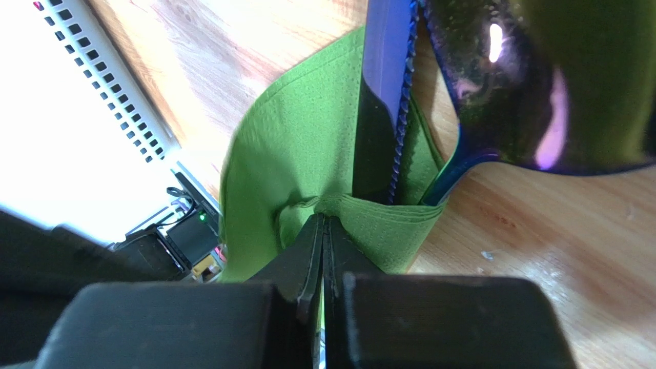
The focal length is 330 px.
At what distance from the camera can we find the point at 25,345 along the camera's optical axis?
96 mm

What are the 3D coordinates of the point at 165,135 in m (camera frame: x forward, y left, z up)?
(0.346, 0.167, 0.051)

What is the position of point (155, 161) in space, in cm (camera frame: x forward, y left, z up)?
(34.4, 17.7, 2.3)

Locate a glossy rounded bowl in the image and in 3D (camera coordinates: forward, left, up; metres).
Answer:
(524,92), at (0.053, -0.033, 0.015)

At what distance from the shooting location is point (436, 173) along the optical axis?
0.267 ft

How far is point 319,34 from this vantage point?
0.08 metres

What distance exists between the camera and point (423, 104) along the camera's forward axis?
7.2cm

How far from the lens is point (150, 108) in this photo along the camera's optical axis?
327 mm

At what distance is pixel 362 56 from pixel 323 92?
23 mm

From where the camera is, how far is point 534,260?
2.93 inches

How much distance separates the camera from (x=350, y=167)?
109mm

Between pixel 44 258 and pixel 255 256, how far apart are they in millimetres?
81

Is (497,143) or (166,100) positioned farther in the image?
(166,100)

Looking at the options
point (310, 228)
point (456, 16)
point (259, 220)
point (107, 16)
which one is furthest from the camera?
point (107, 16)

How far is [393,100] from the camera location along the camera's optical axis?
75 millimetres

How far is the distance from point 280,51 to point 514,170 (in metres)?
0.07

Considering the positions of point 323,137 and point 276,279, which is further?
point 323,137

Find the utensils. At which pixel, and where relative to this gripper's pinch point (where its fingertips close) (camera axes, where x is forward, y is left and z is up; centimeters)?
(383,69), offset (-7.7, -1.4, 4.2)

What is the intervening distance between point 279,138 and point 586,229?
9.7 cm
